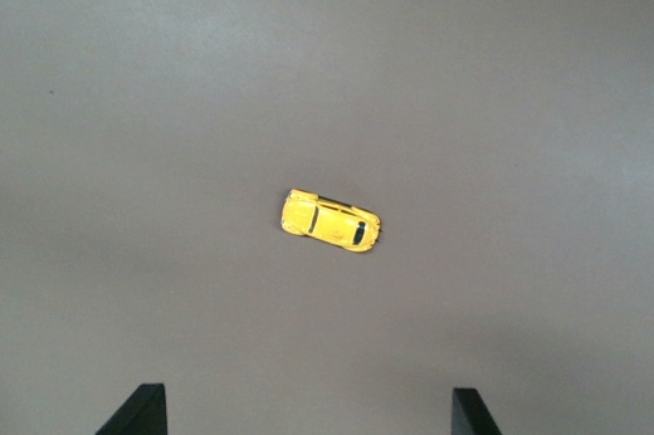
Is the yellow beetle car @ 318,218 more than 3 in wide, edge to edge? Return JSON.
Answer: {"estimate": false}
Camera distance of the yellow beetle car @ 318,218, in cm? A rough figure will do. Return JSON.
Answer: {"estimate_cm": 52}
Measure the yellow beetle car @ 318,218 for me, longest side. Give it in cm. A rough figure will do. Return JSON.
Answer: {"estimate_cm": 11}
